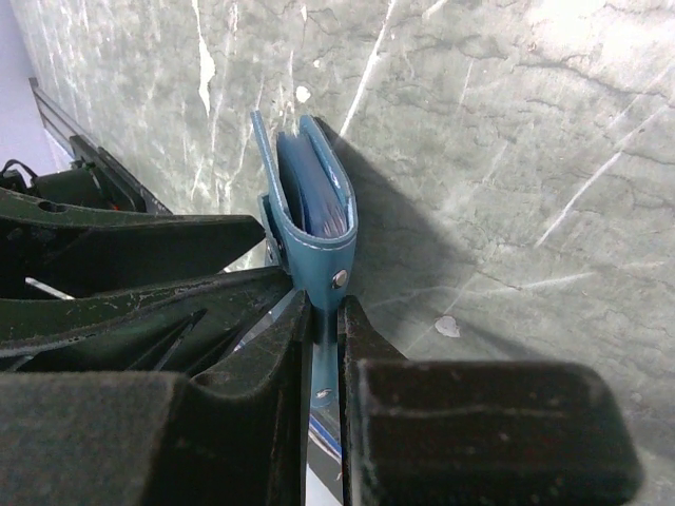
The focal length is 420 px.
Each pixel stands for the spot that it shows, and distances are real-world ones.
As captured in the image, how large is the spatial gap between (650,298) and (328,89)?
0.120 meters

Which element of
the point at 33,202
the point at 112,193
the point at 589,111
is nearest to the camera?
the point at 589,111

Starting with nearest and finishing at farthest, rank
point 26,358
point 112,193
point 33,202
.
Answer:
1. point 26,358
2. point 33,202
3. point 112,193

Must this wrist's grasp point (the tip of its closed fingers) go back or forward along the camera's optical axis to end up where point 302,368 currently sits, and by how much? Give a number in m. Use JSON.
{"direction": "back", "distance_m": 0.045}

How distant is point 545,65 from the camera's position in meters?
0.097

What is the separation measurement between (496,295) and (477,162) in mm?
42

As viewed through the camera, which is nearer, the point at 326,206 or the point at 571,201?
the point at 571,201

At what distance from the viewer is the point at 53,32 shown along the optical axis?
0.413m

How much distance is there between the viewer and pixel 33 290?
15.5 cm

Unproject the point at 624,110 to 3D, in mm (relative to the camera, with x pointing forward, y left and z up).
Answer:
(89, -60, 30)

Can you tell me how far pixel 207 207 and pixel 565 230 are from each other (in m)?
0.227

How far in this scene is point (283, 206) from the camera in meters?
0.121

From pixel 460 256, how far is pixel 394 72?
6.2 centimetres

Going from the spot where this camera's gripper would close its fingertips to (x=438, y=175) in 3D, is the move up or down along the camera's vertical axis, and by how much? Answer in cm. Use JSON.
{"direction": "up", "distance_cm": 4.0}

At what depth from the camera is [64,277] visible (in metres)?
0.157

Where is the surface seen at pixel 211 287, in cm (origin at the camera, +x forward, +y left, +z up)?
(14.5, 4.7, -1.3)

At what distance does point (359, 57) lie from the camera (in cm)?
13.7

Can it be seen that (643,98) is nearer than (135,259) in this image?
Yes

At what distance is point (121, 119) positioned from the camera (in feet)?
1.142

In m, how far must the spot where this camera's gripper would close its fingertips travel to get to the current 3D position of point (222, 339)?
0.046

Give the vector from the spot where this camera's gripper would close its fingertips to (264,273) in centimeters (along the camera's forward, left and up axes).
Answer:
(0.7, 2.7, 0.8)

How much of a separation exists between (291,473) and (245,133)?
0.544ft

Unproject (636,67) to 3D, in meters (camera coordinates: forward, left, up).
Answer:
(0.085, -0.060, 0.038)

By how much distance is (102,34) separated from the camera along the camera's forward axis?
0.310 m

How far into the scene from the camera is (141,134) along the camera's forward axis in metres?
0.324

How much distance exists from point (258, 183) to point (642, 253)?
16.9cm

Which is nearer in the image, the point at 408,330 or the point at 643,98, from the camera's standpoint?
the point at 643,98
